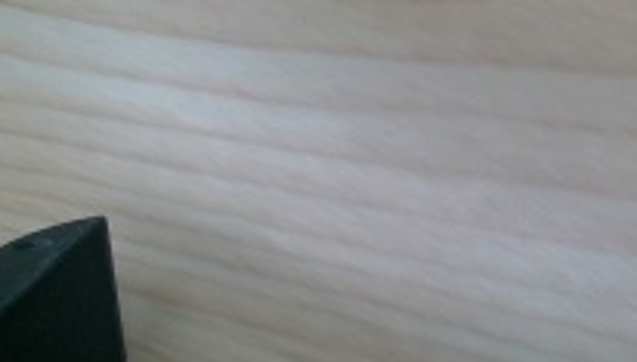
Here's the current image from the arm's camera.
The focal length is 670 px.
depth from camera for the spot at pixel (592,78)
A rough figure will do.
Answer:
0.11 meters
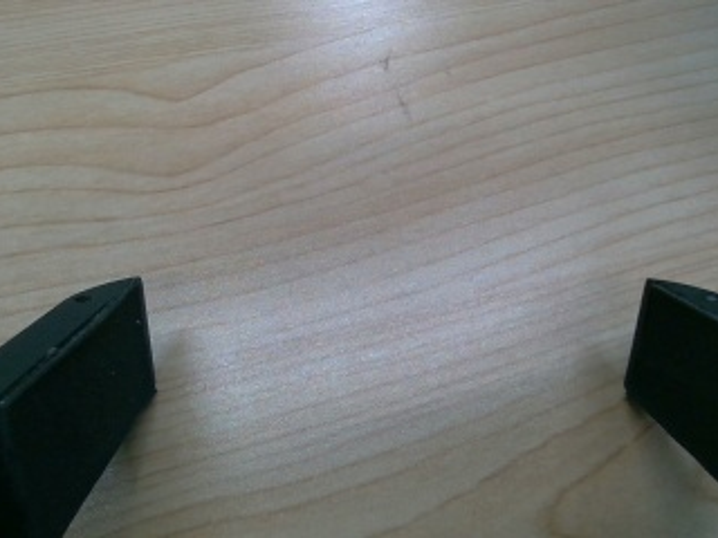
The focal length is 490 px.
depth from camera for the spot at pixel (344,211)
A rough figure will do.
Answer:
0.11 meters
